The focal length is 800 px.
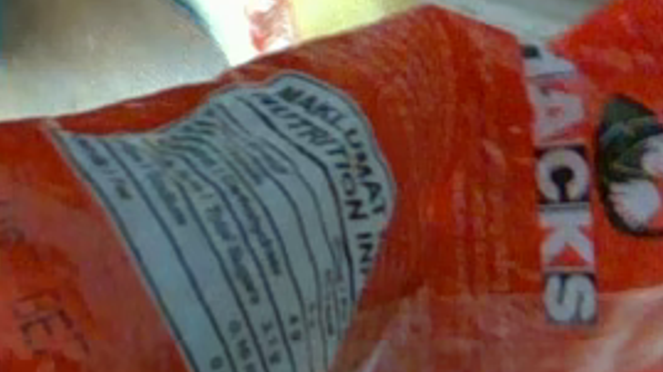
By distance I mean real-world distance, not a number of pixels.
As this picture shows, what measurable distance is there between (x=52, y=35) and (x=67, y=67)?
2.0 centimetres

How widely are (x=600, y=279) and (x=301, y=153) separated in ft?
0.161

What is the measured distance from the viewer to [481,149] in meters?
0.113

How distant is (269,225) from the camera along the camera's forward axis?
8.1 centimetres

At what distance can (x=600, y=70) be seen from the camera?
0.127 meters

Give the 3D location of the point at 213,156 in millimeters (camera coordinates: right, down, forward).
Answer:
(-12, -3, 83)

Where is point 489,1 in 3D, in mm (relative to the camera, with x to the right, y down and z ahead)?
(37, -46, 213)

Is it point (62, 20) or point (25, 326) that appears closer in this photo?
point (25, 326)

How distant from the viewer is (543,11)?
8.00 inches

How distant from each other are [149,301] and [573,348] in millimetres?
66

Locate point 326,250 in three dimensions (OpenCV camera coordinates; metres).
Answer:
(-0.001, 0.007, 0.087)

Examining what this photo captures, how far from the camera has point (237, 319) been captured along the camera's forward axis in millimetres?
76

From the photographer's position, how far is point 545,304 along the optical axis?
0.113 meters

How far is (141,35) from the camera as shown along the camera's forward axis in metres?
0.334

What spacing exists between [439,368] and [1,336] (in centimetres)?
6.2

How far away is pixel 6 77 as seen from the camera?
17.94 inches

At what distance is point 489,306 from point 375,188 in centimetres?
2.6

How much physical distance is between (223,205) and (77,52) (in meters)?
0.329

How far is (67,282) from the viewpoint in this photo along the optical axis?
69 millimetres
